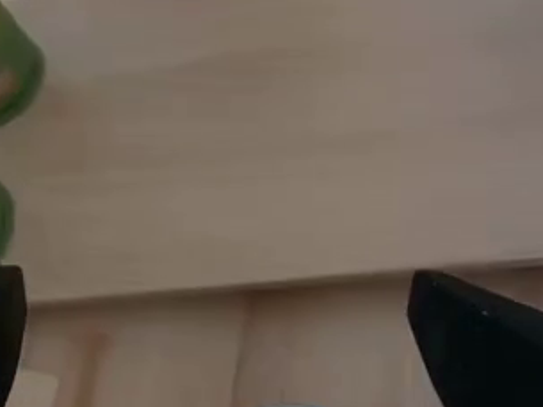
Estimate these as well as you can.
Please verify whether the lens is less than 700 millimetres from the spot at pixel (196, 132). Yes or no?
yes

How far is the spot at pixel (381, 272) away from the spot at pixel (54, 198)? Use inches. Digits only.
6.6

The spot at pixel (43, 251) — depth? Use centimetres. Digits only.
28.2

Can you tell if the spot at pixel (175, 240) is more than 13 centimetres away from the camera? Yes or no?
yes

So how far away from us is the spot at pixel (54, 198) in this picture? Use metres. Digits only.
0.292

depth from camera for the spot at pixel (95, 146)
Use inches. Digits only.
11.9

